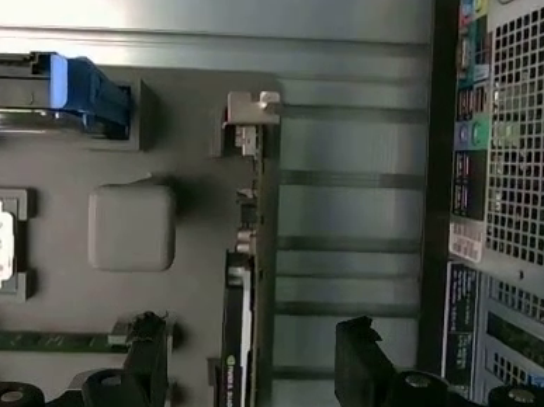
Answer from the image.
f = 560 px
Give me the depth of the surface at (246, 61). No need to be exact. Somewhere near 33 cm.
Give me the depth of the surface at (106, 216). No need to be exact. Somewhere near 18 cm.
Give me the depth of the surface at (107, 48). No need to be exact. Somewhere near 32 cm.
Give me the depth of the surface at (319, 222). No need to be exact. Somewhere near 34 cm.
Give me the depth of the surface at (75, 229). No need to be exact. Somewhere near 32 cm.
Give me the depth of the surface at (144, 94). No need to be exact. Somewhere near 29 cm.
